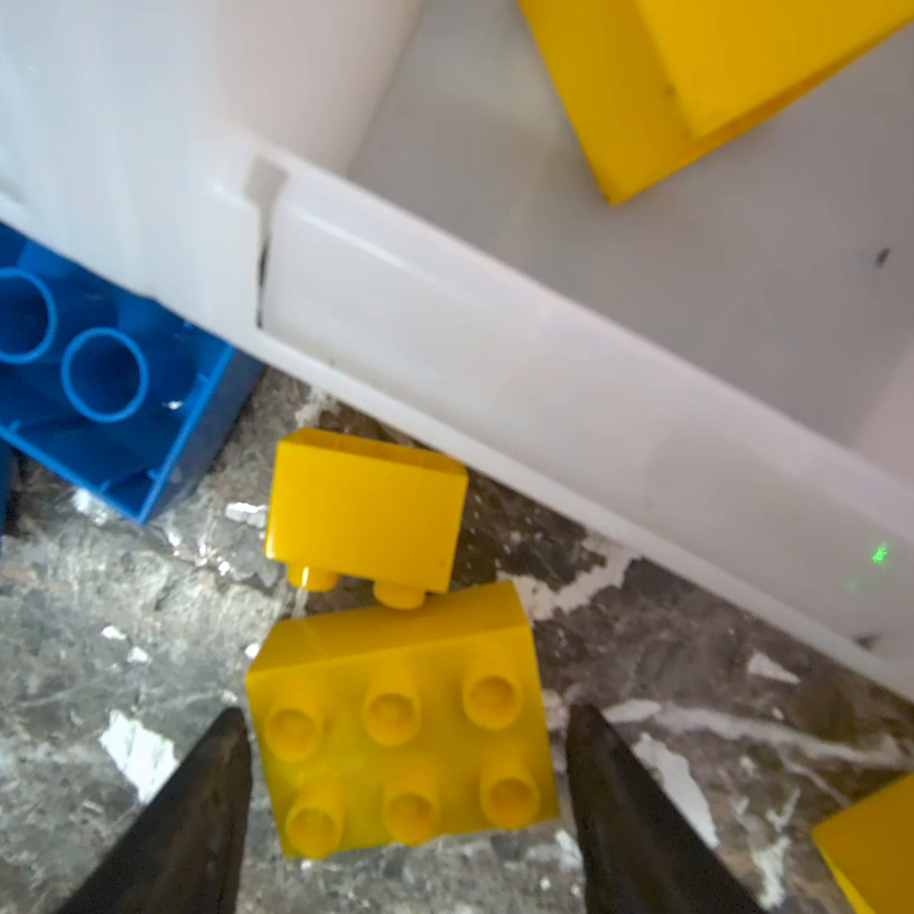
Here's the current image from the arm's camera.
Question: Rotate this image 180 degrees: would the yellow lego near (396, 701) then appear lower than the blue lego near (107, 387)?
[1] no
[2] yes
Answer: 1

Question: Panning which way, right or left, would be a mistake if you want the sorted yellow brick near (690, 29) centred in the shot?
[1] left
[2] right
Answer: 1

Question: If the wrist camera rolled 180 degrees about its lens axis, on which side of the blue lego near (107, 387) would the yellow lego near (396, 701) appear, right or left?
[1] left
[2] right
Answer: 1

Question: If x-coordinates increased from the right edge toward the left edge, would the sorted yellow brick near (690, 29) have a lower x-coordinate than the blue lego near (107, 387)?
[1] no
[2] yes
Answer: 2

